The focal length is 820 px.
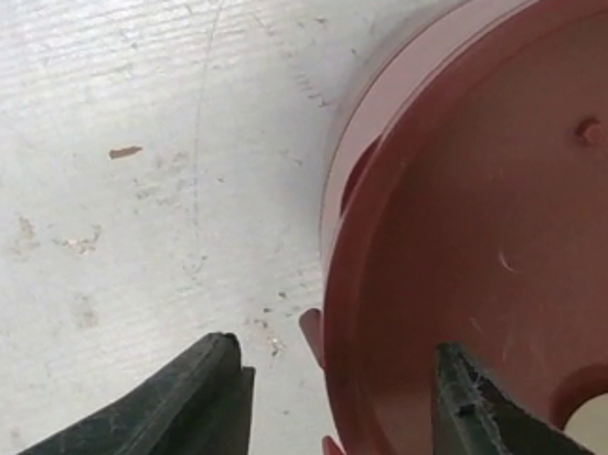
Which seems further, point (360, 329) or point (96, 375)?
point (96, 375)

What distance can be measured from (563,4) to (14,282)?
26.6cm

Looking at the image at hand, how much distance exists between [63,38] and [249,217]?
9.6 cm

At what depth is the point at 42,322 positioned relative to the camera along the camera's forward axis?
342 mm

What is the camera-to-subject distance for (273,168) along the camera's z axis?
324 millimetres

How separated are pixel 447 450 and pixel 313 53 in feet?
0.735

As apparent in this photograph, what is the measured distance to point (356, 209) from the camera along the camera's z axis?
142mm

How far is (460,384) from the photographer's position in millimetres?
114

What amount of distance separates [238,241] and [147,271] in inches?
1.53

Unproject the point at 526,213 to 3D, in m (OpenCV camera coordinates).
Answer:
(0.042, -0.003, 0.152)

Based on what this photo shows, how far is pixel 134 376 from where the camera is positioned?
0.348 metres

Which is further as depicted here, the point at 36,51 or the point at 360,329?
the point at 36,51

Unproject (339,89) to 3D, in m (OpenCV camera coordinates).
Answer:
(0.014, -0.053, 0.316)

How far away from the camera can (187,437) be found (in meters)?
0.098

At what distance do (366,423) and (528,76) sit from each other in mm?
74

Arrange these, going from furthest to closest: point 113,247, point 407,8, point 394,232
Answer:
point 113,247, point 407,8, point 394,232

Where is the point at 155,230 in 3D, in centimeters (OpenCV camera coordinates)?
(-5.9, 0.2, 33.1)

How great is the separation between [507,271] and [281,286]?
0.189 metres

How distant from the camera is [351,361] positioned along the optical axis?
15.3 cm

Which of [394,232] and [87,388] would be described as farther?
[87,388]

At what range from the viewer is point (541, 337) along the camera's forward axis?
16.0 cm

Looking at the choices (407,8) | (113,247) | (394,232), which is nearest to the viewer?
(394,232)

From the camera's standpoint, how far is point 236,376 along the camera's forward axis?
0.428 feet
